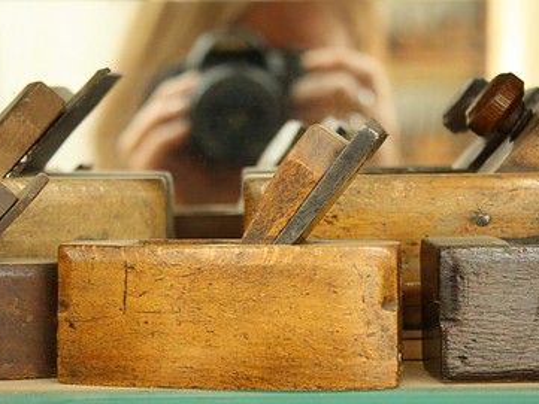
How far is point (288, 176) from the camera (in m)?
0.937
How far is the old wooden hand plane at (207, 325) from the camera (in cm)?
94.5
